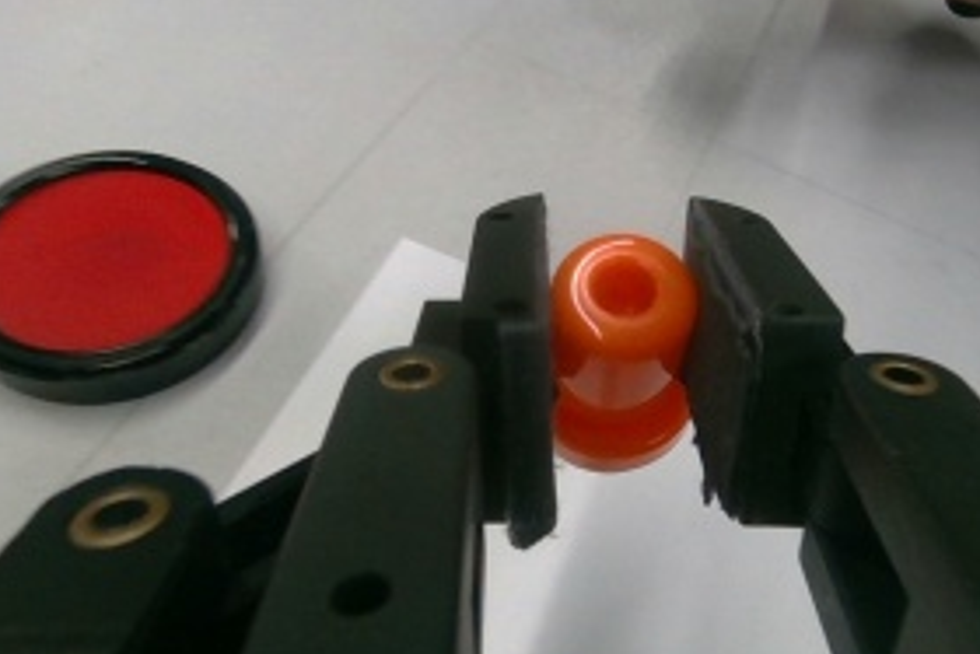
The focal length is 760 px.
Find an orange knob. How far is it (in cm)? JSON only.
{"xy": [621, 281], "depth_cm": 9.9}
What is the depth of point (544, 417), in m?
0.08
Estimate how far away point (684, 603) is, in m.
0.17
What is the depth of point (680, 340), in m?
0.10
